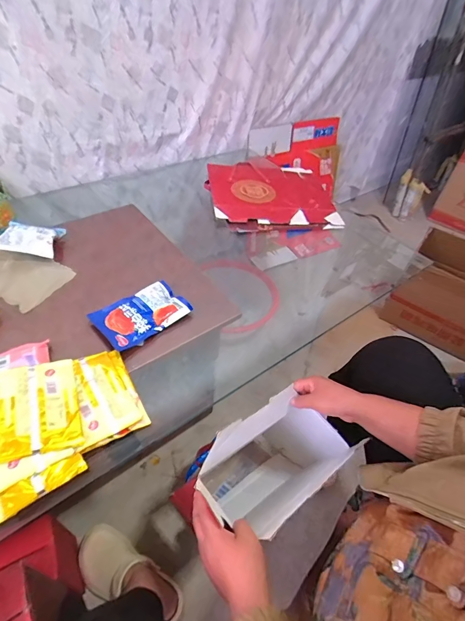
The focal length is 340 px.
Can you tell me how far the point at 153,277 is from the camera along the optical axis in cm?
131.4

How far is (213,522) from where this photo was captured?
47.8 centimetres

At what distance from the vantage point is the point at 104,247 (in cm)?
121.8

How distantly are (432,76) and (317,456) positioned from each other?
71.57 inches

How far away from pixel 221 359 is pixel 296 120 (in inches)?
37.99

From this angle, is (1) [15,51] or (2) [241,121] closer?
(1) [15,51]

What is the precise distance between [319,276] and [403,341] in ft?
3.328

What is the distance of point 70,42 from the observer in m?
0.783

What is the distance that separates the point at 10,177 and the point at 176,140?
19.36 inches

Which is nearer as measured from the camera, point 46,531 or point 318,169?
point 46,531

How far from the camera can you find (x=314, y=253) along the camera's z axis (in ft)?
5.327

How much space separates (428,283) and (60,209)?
117.9 centimetres

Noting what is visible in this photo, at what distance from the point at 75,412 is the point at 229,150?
1043 millimetres

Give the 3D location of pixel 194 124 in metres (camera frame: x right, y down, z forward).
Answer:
(-0.120, -0.593, 1.095)

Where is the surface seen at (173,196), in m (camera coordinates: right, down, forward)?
(-0.210, -0.406, 1.224)

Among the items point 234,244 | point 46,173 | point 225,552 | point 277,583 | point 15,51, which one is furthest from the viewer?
point 234,244

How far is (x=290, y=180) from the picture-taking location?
1110 millimetres

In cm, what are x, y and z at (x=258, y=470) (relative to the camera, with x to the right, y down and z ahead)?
(6.2, 38.3, 82.0)

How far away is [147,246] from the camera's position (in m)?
1.242

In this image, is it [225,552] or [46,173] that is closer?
[225,552]

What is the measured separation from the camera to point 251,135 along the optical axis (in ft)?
4.100

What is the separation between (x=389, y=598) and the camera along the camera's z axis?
0.286 m

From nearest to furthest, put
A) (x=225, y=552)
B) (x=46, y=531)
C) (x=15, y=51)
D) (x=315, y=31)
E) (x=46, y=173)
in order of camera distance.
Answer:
(x=225, y=552)
(x=46, y=531)
(x=15, y=51)
(x=46, y=173)
(x=315, y=31)
